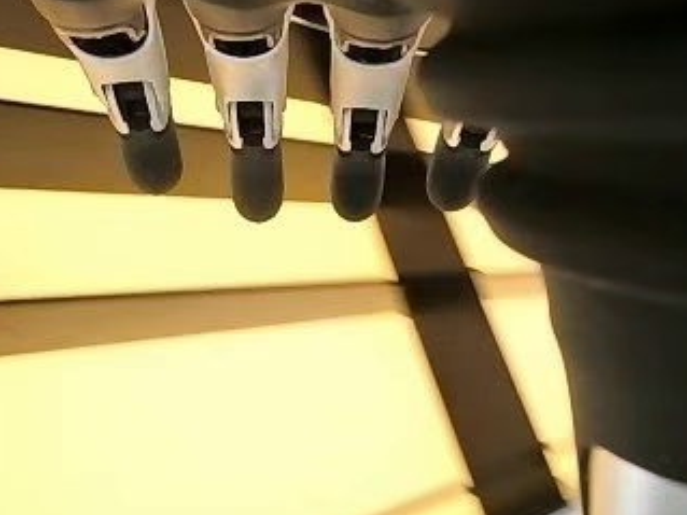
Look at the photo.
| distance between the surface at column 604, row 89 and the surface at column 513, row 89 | 0.4 inches |
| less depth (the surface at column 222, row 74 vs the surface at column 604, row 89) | The surface at column 604, row 89 |
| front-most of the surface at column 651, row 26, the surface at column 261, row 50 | The surface at column 651, row 26 |
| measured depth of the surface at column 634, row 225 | 3.2 inches |
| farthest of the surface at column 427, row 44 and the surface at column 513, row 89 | The surface at column 427, row 44 |
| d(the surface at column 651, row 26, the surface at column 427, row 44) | 4.4 inches |
